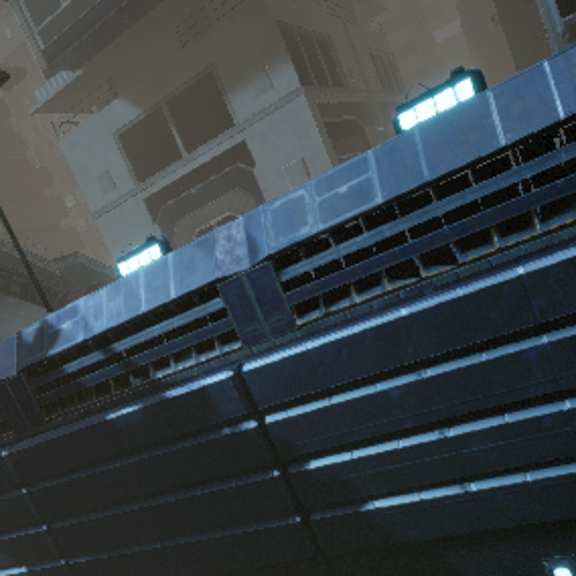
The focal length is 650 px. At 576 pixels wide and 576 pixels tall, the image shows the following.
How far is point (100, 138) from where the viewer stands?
3254 centimetres

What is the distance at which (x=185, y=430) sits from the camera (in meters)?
11.2

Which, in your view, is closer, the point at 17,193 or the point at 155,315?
the point at 155,315

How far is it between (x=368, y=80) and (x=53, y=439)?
33.3 meters

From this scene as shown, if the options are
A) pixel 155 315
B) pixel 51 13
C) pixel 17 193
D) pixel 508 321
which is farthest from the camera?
pixel 17 193

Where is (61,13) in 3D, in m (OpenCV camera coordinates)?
(-9.68, -11.28, 29.01)

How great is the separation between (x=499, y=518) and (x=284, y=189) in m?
22.1

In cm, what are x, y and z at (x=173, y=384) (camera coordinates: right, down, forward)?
(-208, 174, 1153)

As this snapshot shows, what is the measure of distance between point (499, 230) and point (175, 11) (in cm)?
2518

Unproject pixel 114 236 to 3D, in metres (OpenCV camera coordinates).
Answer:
(-8.95, -2.57, 33.45)

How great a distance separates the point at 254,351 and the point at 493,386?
12.0 feet

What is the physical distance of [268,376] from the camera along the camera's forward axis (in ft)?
34.1

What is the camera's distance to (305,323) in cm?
1087

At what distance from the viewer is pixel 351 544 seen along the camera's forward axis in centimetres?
1059

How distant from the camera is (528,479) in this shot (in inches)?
374

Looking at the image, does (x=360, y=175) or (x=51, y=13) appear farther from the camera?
(x=51, y=13)

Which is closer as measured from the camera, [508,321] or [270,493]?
[508,321]

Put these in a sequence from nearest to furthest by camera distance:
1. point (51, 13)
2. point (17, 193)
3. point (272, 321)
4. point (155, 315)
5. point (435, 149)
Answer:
point (435, 149) < point (272, 321) < point (155, 315) < point (51, 13) < point (17, 193)

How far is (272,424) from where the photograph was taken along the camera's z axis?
34.7 feet

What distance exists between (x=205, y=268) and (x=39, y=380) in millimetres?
4498

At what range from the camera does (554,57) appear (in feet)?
31.0

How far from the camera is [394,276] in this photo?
10123 mm

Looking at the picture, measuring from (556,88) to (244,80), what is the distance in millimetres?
22102
